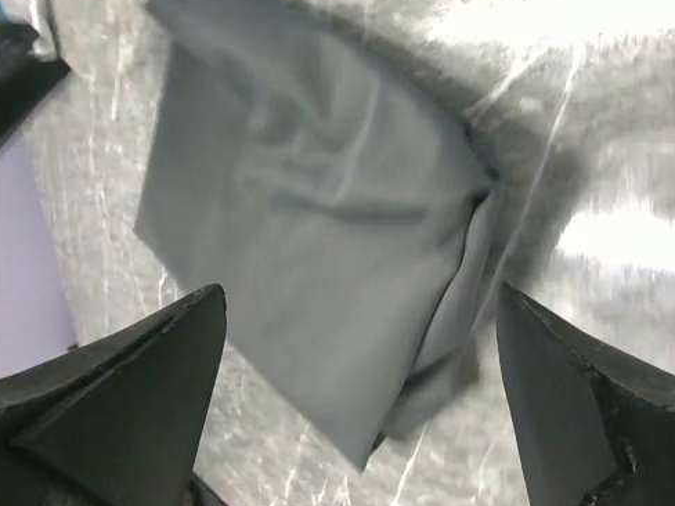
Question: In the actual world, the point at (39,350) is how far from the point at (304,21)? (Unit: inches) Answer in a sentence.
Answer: It's about 30.2 inches.

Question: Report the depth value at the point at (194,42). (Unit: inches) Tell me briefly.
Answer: About 10.7 inches.

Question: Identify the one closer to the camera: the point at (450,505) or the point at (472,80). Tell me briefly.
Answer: Should be the point at (472,80).

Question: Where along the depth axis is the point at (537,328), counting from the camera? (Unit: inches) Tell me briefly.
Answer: Maybe 4.2 inches.

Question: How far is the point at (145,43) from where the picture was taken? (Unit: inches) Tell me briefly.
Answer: Around 15.4 inches.

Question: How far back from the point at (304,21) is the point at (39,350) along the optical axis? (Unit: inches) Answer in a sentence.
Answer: I'd say 23.4 inches.

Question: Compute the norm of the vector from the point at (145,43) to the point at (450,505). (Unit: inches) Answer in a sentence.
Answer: My estimate is 14.1 inches.

